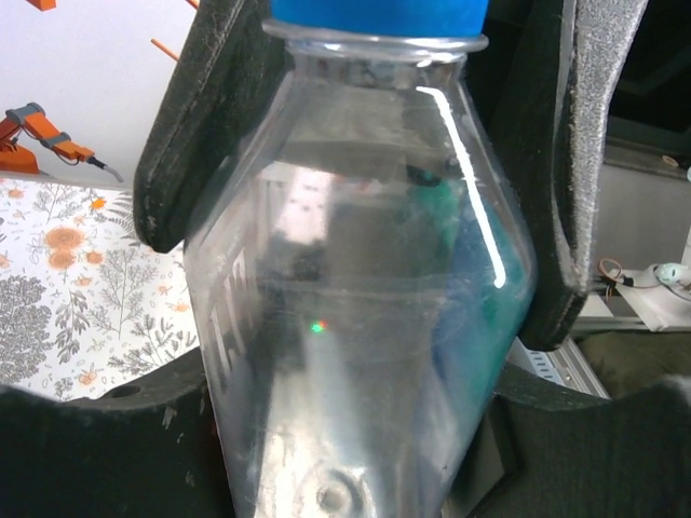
[request] camera to the bottle at (346, 302) distance pls
I need it in meters. Reply in plain English.
[reply] The depth of the bottle at (346, 302) is 0.05 m.
[request] Give the 3D distance separating the bottle at (346, 302) and the spot at pixel (433, 503). I need it in meters. Reply in plain English.
[reply] The direct distance between the bottle at (346, 302) and the spot at pixel (433, 503) works out to 0.05 m.
[request] Estimate depth: the spot at pixel (531, 288). I need it in meters. Reply in plain English.
[reply] The distance from the camera to the spot at pixel (531, 288) is 0.06 m.
[request] Out of the spot at pixel (344, 485) and the spot at pixel (639, 305), which is closer in? Reply in plain English.
[reply] Out of the spot at pixel (344, 485) and the spot at pixel (639, 305), closest to the camera is the spot at pixel (344, 485).
[request] What is the distance between the camera and the spot at pixel (256, 444)? I need it in meters. Reply in plain English.
[reply] The range from the camera to the spot at pixel (256, 444) is 0.07 m.
[request] For this image, determine the depth of the spot at pixel (433, 503). I need it in meters. Reply in plain English.
[reply] The distance between the lens and the spot at pixel (433, 503) is 0.08 m.
[request] dist the spot at pixel (531, 288) to the spot at pixel (256, 444)? I need it in meters. Reply in plain English.
[reply] As the crow flies, the spot at pixel (531, 288) to the spot at pixel (256, 444) is 0.05 m.
